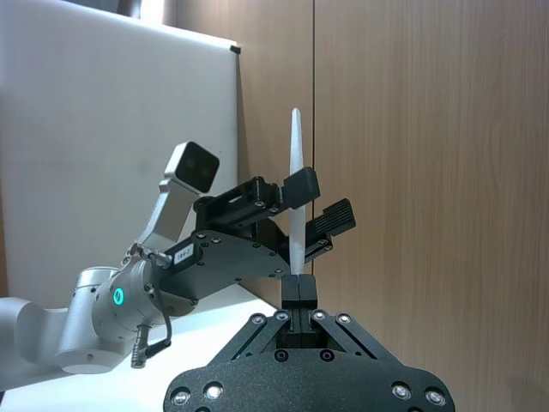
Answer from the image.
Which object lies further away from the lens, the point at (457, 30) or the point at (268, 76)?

the point at (268, 76)

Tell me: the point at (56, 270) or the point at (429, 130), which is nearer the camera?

the point at (429, 130)

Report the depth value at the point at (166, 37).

79.7 cm

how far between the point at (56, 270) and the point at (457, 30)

84.5 cm

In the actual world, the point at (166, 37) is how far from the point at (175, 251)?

73.3 cm

